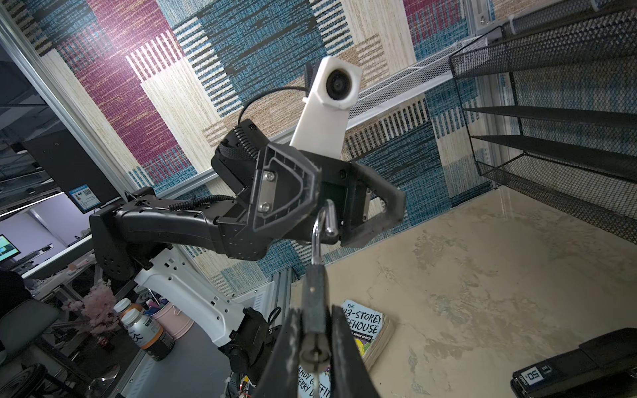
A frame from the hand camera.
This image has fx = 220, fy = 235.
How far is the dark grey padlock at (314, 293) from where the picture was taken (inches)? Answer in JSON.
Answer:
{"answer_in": 4}
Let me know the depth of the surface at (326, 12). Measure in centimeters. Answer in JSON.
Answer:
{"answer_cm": 55}
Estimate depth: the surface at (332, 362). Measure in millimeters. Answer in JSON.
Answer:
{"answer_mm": 65}
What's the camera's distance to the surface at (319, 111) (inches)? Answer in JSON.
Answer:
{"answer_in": 8}
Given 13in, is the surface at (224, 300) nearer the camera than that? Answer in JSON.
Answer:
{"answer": false}
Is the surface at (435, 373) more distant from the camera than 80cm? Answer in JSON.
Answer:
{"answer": false}
